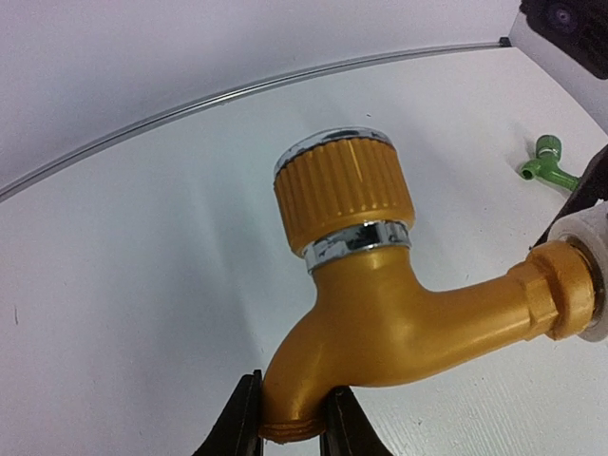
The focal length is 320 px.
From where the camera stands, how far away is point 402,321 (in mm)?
69

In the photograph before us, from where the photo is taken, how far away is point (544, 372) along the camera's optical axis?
8.96 inches

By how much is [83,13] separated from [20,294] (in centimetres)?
32.8

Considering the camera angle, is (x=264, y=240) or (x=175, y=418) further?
(x=264, y=240)

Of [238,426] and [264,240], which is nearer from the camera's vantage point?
[238,426]

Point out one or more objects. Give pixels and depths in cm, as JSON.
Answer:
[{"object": "orange faucet", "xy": [380, 323], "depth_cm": 7.0}]

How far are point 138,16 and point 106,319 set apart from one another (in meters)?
0.336

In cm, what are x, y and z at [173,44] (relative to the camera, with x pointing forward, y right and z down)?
(34.8, -15.5, -22.6)

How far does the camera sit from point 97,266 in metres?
0.289

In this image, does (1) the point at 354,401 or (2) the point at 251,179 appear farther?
(2) the point at 251,179

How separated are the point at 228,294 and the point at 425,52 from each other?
51.3 cm

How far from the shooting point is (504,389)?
0.739 feet

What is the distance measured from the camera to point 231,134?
373mm

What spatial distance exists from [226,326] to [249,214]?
112 millimetres

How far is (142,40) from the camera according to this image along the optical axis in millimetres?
323

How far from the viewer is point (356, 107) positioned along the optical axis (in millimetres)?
395

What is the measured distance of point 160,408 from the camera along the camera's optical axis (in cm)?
22.6

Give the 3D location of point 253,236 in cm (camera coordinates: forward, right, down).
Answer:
(30.6, -4.1, 1.3)
